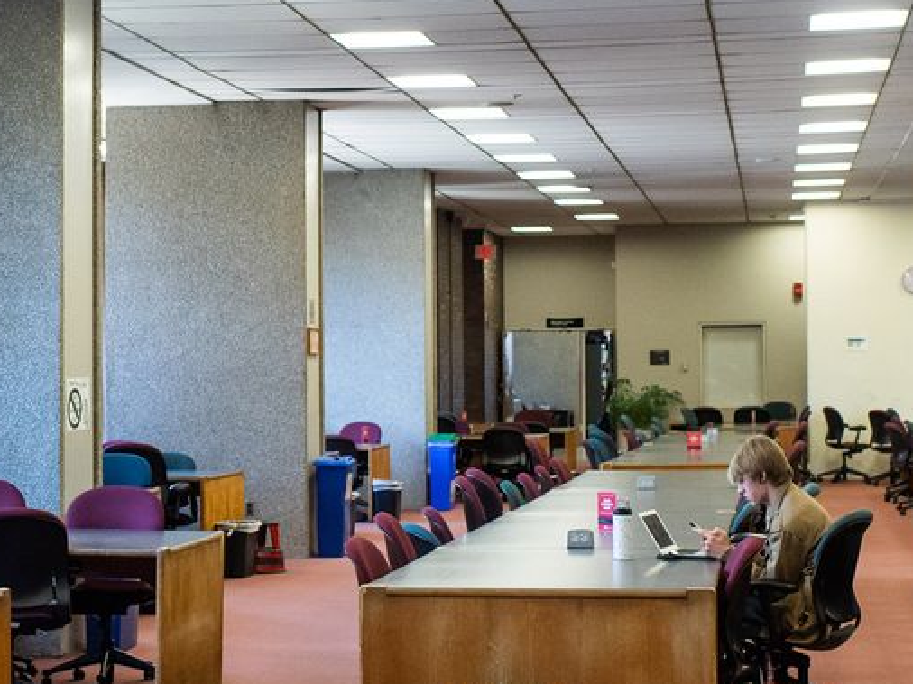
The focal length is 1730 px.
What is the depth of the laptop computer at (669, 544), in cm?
655.5
